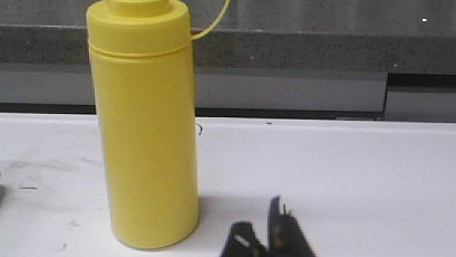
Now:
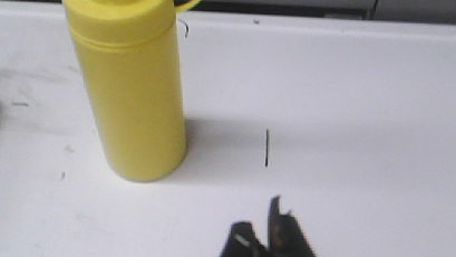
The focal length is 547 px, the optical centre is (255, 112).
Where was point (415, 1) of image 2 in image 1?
[423, 98]
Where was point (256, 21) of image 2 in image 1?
[269, 123]
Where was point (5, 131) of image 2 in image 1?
[8, 209]
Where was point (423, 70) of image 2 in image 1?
[442, 156]
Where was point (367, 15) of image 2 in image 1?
[377, 117]
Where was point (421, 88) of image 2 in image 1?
[443, 169]
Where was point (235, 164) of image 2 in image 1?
hidden
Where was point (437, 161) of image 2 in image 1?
out of view
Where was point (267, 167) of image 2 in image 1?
hidden
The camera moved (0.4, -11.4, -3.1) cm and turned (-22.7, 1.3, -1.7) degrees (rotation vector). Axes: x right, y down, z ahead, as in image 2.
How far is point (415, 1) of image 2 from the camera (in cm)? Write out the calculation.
Same point in image 1: (423, 98)
Lens distortion: small
With the camera's turn undone = (423, 98) rotated by (22.7, -1.3, 1.7) degrees = (428, -127)
Disparity in y = -127 - 1 = -128 px
Pixels from centre = -127 - 112 = -239 px
Depth = (focal length * move down - pixels from centre * move ahead) / disparity = (547 * (-11.4) - (-239) * (-3.1)) / (-128) = (-6235.8 - 740.9) / (-128) = -6976.7 / (-128) = 54.5 cm
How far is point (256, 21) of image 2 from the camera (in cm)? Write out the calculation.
Same point in image 1: (269, 123)
Lens distortion: small
With the camera's turn undone = (269, 123) rotated by (22.7, -1.3, 1.7) degrees = (260, -104)
Disparity in y = -104 - 21 = -125 px
Pixels from centre = -104 - 112 = -216 px
Depth = (focal length * move down - pixels from centre * move ahead) / disparity = (547 * (-11.4) - (-216) * (-3.1)) / (-125) = (-6235.8 - 669.6) / (-125) = -6905.4 / (-125) = 55.2 cm
